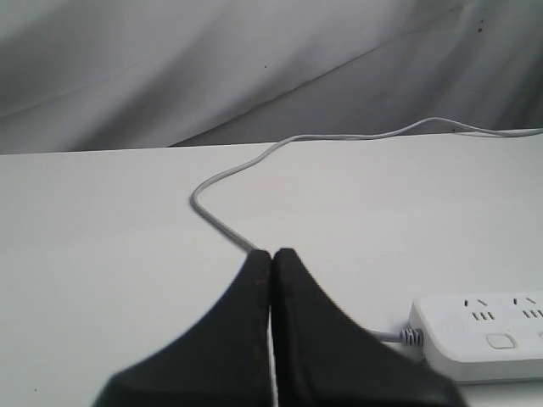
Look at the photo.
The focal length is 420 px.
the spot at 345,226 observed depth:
48 cm
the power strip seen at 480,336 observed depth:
30 cm
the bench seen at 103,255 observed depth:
44 cm
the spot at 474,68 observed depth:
102 cm
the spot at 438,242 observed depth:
45 cm
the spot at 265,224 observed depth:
49 cm
